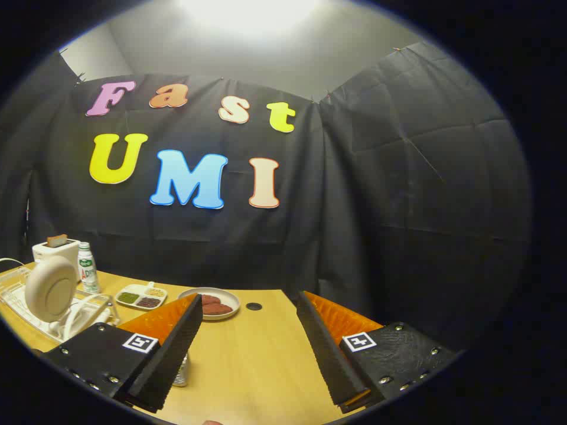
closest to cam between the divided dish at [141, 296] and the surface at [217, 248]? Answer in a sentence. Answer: The divided dish at [141, 296] is closer to the camera.
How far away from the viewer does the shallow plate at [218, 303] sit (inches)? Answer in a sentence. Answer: Its depth is about 18.9 in.
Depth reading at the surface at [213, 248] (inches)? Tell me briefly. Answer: Depth: 32.6 in.
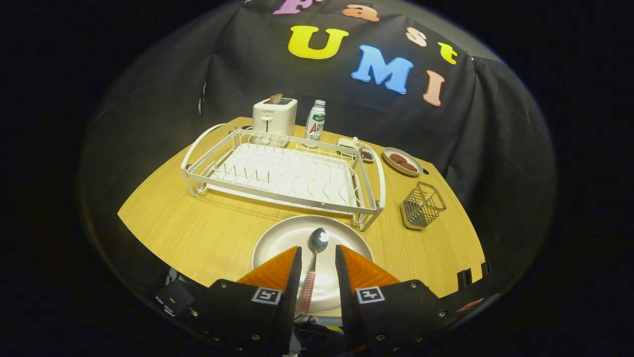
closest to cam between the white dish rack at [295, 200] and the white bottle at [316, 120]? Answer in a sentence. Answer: The white dish rack is closer to the camera.
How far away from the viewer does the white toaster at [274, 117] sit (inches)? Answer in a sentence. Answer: Its depth is about 16.4 in.
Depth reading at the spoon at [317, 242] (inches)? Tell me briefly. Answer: Depth: 10.1 in.
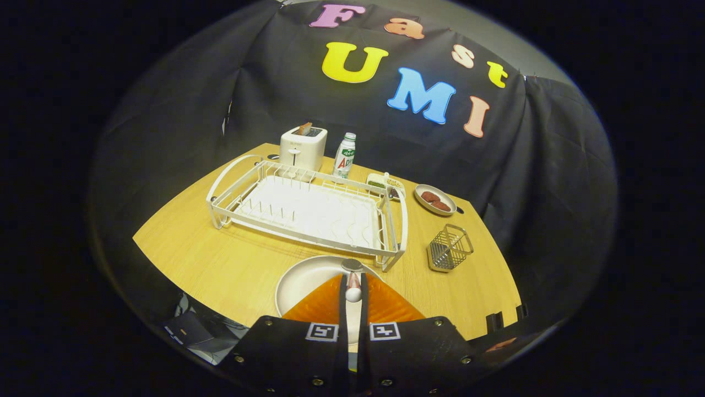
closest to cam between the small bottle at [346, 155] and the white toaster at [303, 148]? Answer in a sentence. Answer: The white toaster is closer to the camera.
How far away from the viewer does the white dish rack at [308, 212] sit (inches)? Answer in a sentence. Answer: Its depth is about 17.4 in.
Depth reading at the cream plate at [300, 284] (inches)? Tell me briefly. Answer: Depth: 10.4 in.
